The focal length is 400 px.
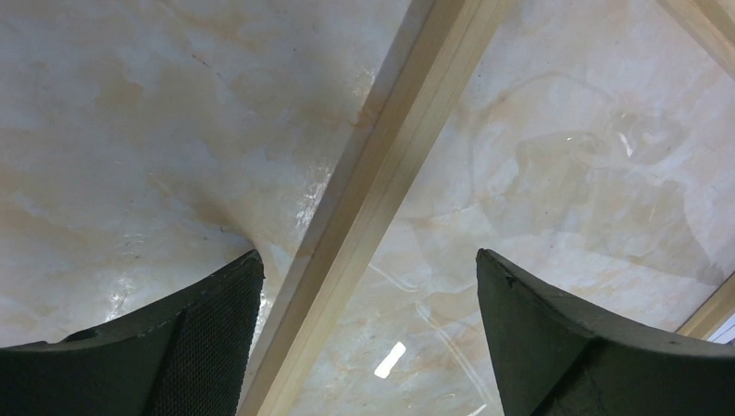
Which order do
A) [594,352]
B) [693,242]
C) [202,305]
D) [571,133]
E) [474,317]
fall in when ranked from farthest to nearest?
[693,242] > [474,317] > [571,133] > [202,305] > [594,352]

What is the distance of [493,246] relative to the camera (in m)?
0.201

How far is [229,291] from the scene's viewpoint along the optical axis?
0.113 meters

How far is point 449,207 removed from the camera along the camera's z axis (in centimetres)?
17.5

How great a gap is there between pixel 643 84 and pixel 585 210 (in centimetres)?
6.8

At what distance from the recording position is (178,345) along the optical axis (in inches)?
3.29

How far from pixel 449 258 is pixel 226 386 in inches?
4.61

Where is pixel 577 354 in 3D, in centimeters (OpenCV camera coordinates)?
(4.0, 2.8, 7.6)

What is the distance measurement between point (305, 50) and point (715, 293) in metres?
0.433

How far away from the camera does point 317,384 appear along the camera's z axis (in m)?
0.209

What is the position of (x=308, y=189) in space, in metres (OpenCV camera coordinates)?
(-0.021, -0.007, 0.144)

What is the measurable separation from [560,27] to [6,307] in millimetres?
211

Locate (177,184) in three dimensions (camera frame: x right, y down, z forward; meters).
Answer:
(-0.060, -0.007, 0.125)

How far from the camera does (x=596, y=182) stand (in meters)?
0.205

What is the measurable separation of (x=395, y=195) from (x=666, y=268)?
0.836 feet

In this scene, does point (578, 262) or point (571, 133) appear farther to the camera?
point (578, 262)

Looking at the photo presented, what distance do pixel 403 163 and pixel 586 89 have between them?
0.087 meters

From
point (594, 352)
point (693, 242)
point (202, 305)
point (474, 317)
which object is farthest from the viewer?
point (693, 242)

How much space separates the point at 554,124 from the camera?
0.171m

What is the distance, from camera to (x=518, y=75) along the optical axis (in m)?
0.151

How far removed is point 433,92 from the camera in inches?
5.49

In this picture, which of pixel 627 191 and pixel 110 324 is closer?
pixel 110 324

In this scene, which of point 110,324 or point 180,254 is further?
point 180,254
